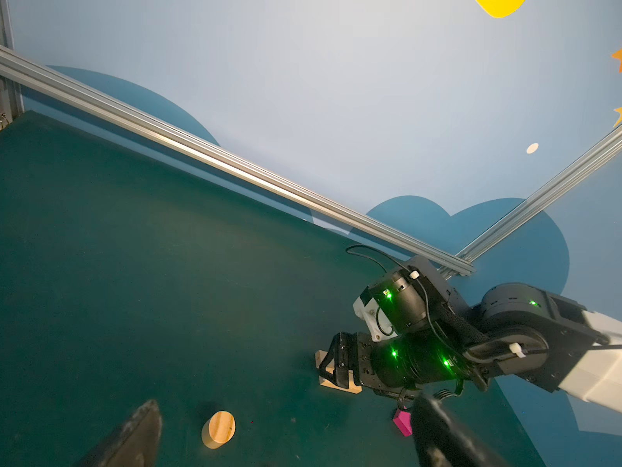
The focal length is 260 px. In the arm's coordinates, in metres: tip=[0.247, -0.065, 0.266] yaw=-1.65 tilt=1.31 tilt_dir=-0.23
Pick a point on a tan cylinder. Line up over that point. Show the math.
Tan cylinder: at (219, 429)
Where the gripper would land: below the image
Gap right in the image ~ 0.044 m
Gap up in the image ~ 0.055 m
Image right, in the arm's axes = (cos(yaw), sin(yaw)) = (cos(-1.65), sin(-1.65)) = (-0.079, -0.997)
Image up, in the arm's axes = (-sin(yaw), cos(yaw)) = (0.997, -0.079)
Move = gap right * image right + gap up * image up = 0.044 * (-0.079, -0.997) + 0.055 * (0.997, -0.079) = (0.051, -0.048) m
Target = tip + move = (0.247, -0.065) + (0.051, -0.048) = (0.298, -0.113) m
Distance to move = sqrt(0.051**2 + (-0.048)**2) = 0.070 m
Lined up already (within 0.02 m)? 0.070 >= 0.02, so no
